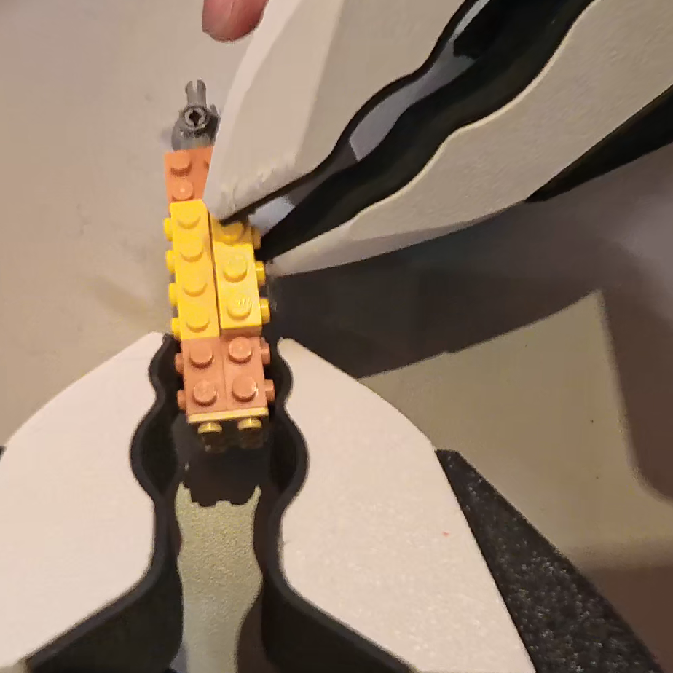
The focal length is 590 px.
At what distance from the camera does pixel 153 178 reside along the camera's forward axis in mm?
182

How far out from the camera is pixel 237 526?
0.14m

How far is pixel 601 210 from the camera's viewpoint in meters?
0.21

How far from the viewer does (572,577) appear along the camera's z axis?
0.08 metres

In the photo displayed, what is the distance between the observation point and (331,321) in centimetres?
17.4

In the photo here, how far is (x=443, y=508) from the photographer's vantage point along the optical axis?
8.5cm

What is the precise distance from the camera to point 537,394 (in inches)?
6.99

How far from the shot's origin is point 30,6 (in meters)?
0.20

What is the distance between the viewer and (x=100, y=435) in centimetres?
8.8
